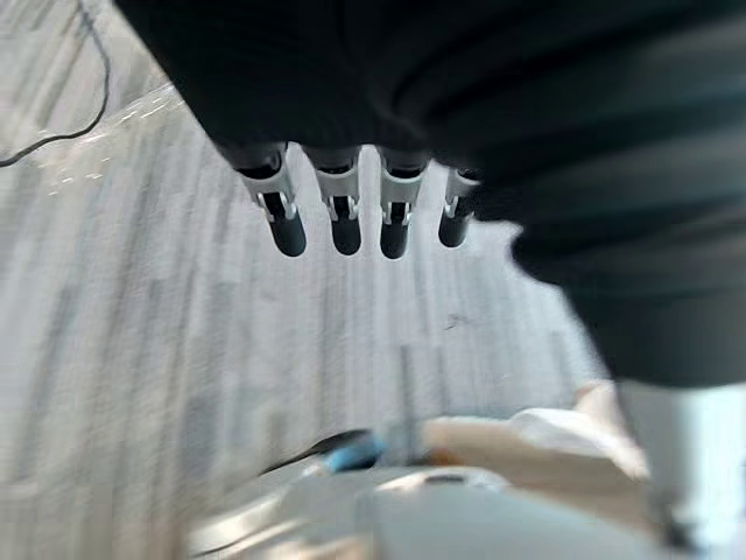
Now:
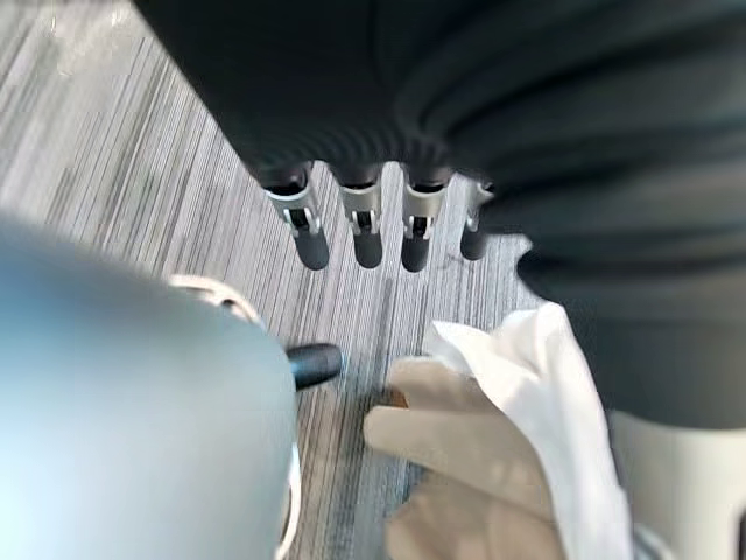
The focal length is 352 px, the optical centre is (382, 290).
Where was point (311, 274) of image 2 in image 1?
[329, 354]
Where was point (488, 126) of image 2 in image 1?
on the gripper
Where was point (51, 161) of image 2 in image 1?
[52, 281]
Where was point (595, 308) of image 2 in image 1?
on the gripper
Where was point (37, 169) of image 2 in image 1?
[37, 291]
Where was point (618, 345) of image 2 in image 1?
on the gripper
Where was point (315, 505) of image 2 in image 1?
out of view
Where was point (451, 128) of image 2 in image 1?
on the gripper
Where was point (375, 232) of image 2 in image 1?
moved
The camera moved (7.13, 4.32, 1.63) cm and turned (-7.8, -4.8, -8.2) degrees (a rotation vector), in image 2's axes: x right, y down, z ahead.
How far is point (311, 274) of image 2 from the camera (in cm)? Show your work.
Match in image 1: (329, 354)
Lens distortion: small
Without the rotation = (329, 354) rotated by (7.8, 4.8, 8.2) degrees = (354, 299)
Disparity in x = 354 - 311 = 43 px
Pixels from centre = 354 - 382 = -28 px
Depth = (focal length * move right - pixels from centre * move ahead) / disparity = (352 * 7.13 - (-28) * 1.63) / 43 = (2509.76 - (-45.64)) / 43 = 2555.4 / 43 = 59.4 cm
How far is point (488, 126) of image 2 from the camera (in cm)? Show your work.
Match in image 1: it moves with the camera, so can't triangulate
Depth by eye ~ 6.0 cm
